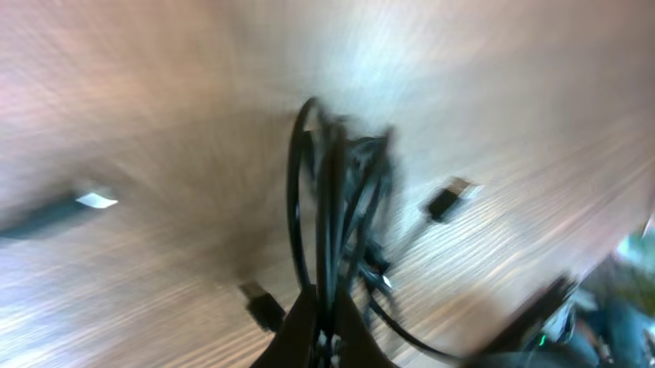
Question: If I'm looking through this camera, how far away is the spot at pixel x=187, y=95?
Answer: Maybe 13 cm.

Question: depth from camera for the spot at pixel x=158, y=153
Answer: About 13 cm from the camera.

Question: how far away is the spot at pixel x=288, y=105 from the camera in this shot
Answer: It's 15 cm away.

Question: What's the distance to the spot at pixel x=635, y=135 from the camera position?
Answer: Somewhere near 46 cm.

